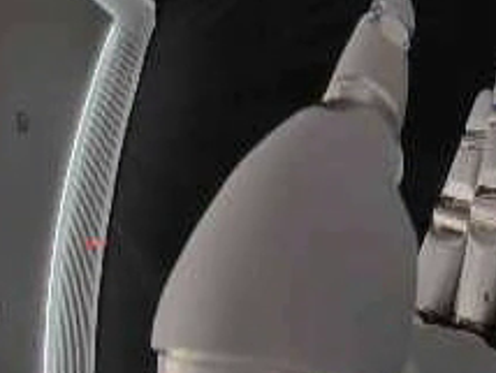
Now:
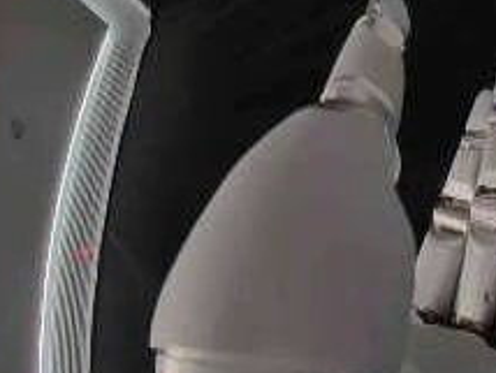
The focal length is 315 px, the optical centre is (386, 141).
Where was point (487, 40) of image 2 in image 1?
[490, 38]
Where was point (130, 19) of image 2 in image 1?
[135, 12]
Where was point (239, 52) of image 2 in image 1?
[244, 45]
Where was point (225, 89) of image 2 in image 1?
[230, 82]
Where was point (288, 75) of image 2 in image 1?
[293, 69]
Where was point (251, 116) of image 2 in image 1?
[256, 110]
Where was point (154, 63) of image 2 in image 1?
[158, 57]
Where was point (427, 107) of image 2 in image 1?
[433, 102]
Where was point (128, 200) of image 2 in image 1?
[133, 194]
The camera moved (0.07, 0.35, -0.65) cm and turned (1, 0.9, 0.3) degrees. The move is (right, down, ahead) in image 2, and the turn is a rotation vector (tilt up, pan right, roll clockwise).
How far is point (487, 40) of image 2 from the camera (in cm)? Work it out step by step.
Match in image 1: (490, 38)
Lens distortion: too large to triangulate
Depth by eye ≈ 74.3 cm
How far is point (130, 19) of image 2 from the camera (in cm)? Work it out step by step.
Match in image 1: (135, 12)
Lens distortion: too large to triangulate
Depth by eye ≈ 137.2 cm
